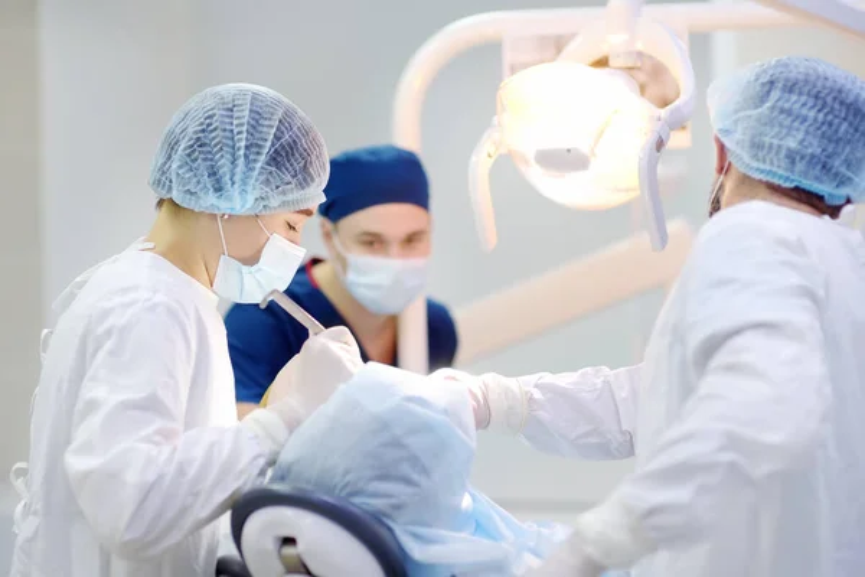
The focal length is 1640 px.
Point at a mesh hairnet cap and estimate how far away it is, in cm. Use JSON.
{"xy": [241, 155], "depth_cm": 207.2}
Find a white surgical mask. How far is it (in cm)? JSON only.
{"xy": [257, 273], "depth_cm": 219.8}
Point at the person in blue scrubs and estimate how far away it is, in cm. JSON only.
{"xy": [352, 273], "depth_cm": 304.9}
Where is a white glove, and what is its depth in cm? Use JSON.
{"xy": [304, 385], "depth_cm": 210.5}
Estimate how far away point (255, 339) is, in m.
2.891
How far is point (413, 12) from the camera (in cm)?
418.7
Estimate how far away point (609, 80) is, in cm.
225.7
